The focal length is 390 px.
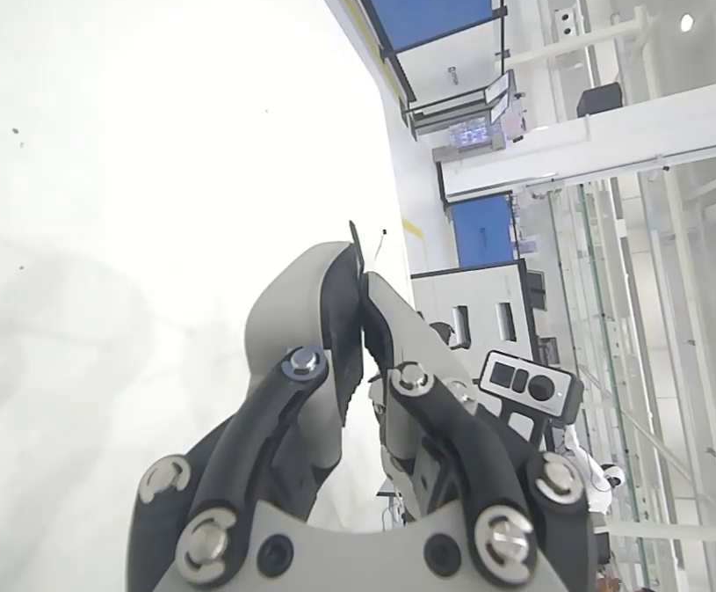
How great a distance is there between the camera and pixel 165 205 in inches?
7.79

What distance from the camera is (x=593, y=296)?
4.349m

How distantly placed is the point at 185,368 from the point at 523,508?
0.183 metres

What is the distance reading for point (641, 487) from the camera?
174.61 inches

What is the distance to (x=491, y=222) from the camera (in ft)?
11.724

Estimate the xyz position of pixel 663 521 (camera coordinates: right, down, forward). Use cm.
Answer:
(321.1, 231.9, 435.3)

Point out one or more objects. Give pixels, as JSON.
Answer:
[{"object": "thin black zip tie", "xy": [356, 239]}]

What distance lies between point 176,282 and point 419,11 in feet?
8.285

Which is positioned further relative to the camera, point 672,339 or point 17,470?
point 672,339

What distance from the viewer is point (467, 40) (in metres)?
2.310

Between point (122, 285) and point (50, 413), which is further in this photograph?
point (122, 285)

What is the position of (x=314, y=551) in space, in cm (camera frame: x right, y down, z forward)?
(-0.7, 3.9, 6.4)

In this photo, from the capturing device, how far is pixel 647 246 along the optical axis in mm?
4042

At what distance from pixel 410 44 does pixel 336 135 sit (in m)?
2.365

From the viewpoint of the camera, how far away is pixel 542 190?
11.533 ft

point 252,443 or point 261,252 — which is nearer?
point 252,443

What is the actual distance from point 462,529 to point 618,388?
5275 millimetres

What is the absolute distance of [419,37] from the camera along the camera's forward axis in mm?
2265
